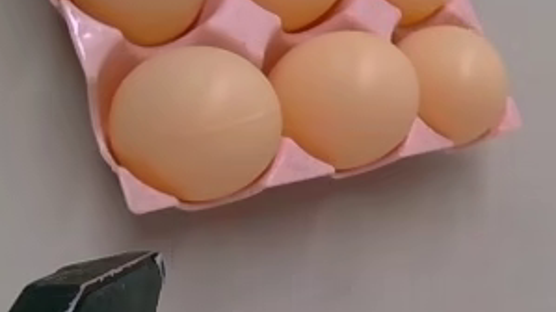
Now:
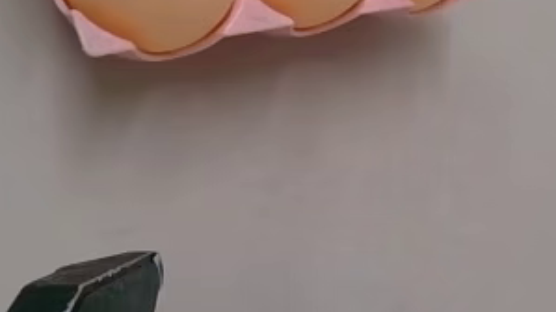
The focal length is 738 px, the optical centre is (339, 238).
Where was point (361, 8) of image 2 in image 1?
[401, 151]
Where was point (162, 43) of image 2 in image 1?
[205, 193]
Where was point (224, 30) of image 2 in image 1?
[266, 181]
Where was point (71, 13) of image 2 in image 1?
[118, 170]
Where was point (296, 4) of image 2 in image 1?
[337, 151]
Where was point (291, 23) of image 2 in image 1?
[331, 169]
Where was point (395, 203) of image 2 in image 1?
out of view
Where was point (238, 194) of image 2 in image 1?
out of view
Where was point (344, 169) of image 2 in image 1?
[382, 310]
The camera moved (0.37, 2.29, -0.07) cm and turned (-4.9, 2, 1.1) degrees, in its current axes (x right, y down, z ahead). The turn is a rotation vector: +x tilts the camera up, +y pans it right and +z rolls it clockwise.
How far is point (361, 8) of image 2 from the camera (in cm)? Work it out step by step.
Match in image 1: (401, 151)
Lens distortion: small
Corrected for the turn = (401, 151) rotated by (4.9, -2, -1.1) degrees = (373, 86)
Parallax in y = 86 - 8 = 78 px
Pixels from centre = 86 - 238 = -152 px
Depth = (focal length * move down - pixels from centre * move ahead) / parallax = (738 * 2.29 - (-152) * (-0.07)) / 78 = (1690.02 - 10.64) / 78 = 1679.38 / 78 = 21.5 cm
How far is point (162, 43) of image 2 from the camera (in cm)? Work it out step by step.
Match in image 1: (205, 193)
Lens distortion: small
Corrected for the turn = (205, 193) rotated by (4.9, -2, -1.1) degrees = (175, 131)
Parallax in y = 131 - 43 = 88 px
Pixels from centre = 131 - 238 = -107 px
Depth = (focal length * move down - pixels from centre * move ahead) / parallax = (738 * 2.29 - (-107) * (-0.07)) / 88 = (1690.02 - 7.49) / 88 = 1682.53 / 88 = 19.1 cm
